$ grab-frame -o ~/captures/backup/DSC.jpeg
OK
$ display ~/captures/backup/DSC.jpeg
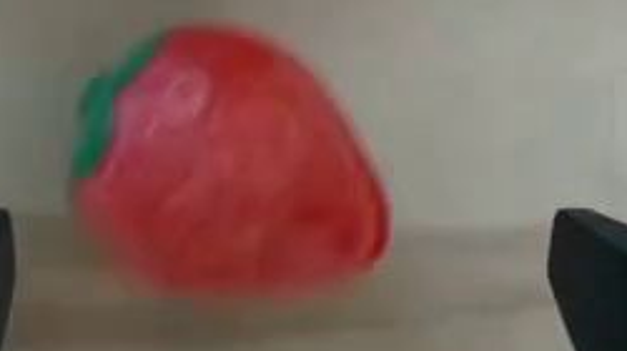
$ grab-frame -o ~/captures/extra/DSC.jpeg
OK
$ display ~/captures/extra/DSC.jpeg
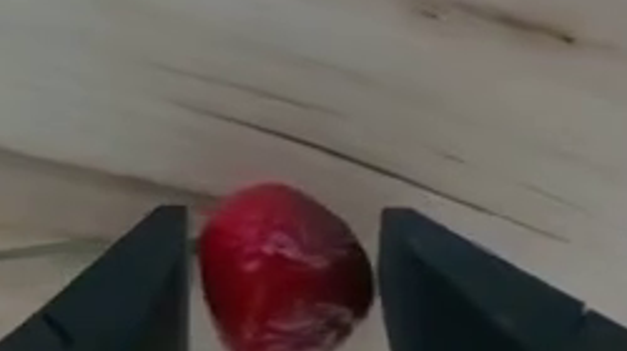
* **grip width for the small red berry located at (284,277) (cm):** 2.4
